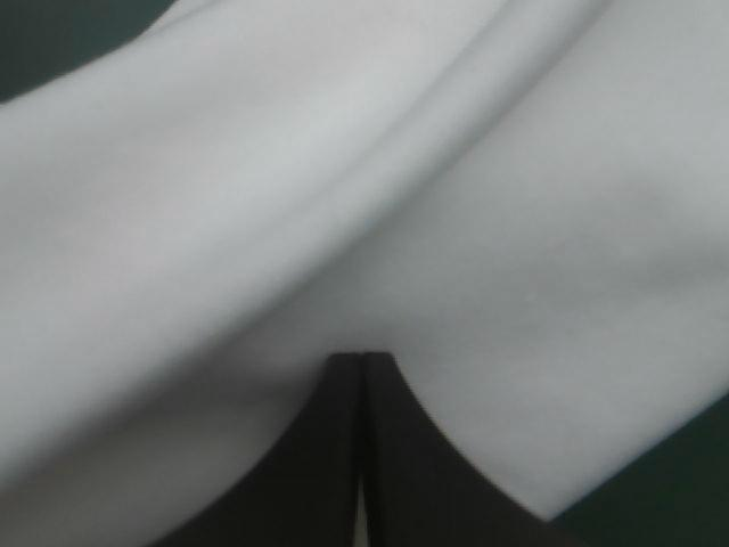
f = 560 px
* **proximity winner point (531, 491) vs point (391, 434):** point (391, 434)
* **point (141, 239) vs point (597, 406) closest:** point (141, 239)
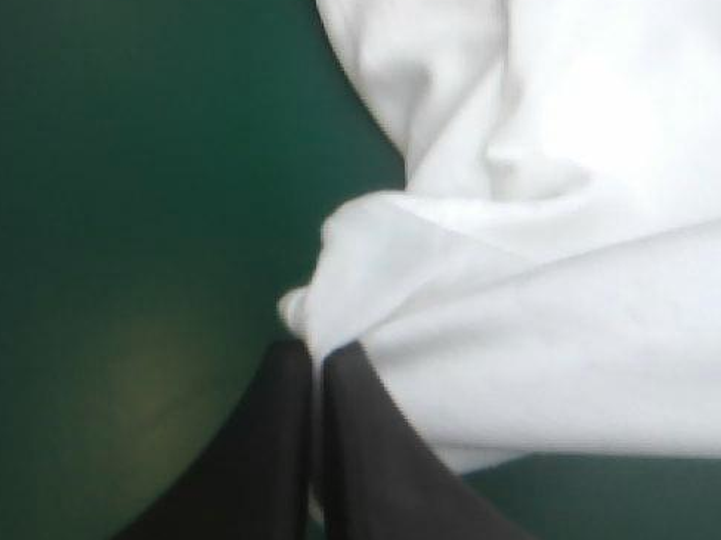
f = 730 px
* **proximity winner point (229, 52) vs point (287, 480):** point (287, 480)
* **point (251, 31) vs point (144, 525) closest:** point (144, 525)
